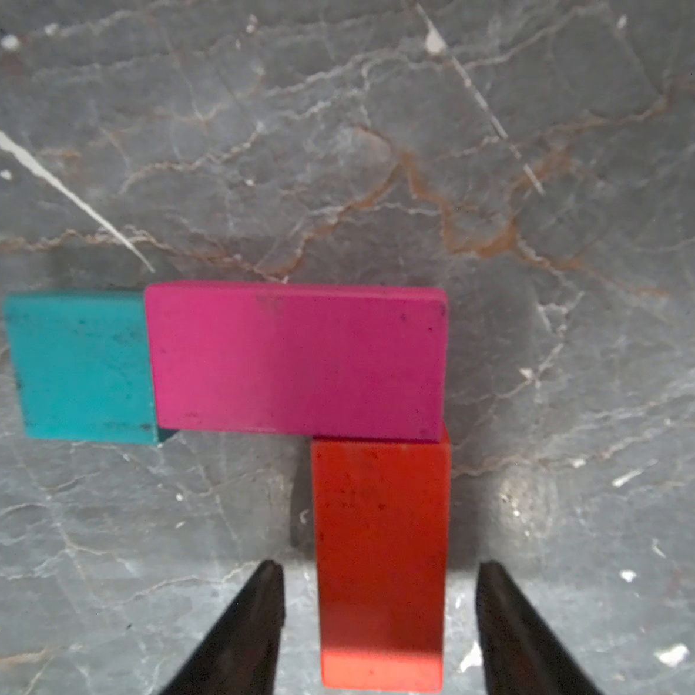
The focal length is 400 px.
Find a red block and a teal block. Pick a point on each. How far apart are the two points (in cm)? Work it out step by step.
Red block: at (380, 486), depth ≈ 8.4 cm
Teal block: at (79, 333), depth ≈ 8.1 cm
Offset across the image ≈ 6.9 cm
Depth offset = 8.4 - 8.1 = 0.3 cm
Straight-line distance = √(offset across the image² + depth offset²) = √(6.9² + 0.3²) = 6.9 cm
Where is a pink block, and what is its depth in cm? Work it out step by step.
Position in the image: (271, 358)
Edges: (151, 356), (445, 365)
Span in pixels = √((445 - 151)² + (365 - 356)²) = 294 px
Physical span ≈ 6.0 cm
Depth = focal length × physical span / span in pixels = 400 × 6.0 / 294 = 8.2 cm
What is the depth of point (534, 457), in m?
0.098
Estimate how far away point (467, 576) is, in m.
0.105
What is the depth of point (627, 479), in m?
0.098
